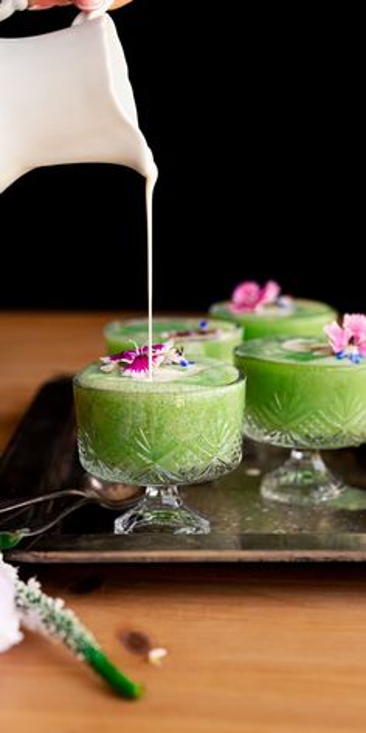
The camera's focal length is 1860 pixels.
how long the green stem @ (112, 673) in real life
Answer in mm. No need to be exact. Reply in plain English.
I make the green stem @ (112, 673) about 34 millimetres.

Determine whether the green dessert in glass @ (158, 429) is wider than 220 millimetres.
No

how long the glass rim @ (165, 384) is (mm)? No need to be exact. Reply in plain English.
About 94 millimetres.

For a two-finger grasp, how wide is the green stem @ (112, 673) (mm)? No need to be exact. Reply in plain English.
I'd estimate 8 millimetres.

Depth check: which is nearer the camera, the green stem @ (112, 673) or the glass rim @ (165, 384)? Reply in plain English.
Closer: the green stem

